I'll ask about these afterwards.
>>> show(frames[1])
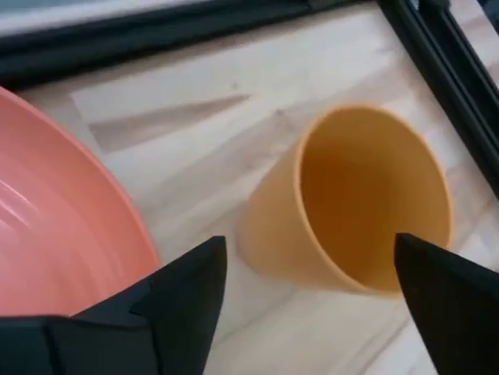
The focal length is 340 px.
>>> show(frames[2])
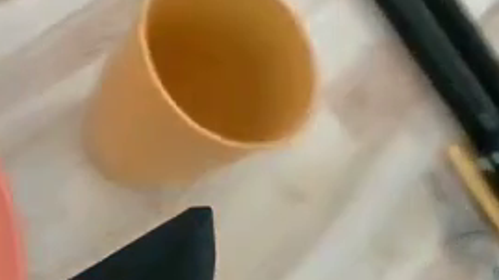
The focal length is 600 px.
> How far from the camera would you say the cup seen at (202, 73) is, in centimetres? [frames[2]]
Estimated at 29.4 centimeters.
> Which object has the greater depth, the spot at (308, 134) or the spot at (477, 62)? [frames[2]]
Looks like the spot at (477, 62).
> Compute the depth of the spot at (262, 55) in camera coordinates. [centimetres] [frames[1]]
The camera is 25.5 centimeters from the spot at (262, 55).
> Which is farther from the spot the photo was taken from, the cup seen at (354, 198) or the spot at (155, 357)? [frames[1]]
The cup seen at (354, 198), I'd say.
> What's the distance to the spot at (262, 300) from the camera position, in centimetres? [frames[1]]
That's 20.2 centimeters.
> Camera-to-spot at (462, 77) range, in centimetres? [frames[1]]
About 33.7 centimeters.
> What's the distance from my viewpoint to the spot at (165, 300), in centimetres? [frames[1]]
6.6 centimeters or so.
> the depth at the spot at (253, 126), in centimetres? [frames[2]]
27.2 centimeters or so.
